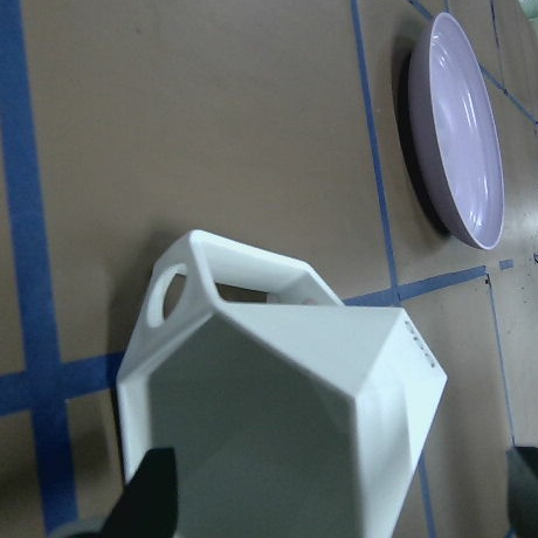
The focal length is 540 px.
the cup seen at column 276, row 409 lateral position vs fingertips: left 19 millimeters
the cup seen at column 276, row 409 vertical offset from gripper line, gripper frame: up 24 millimeters
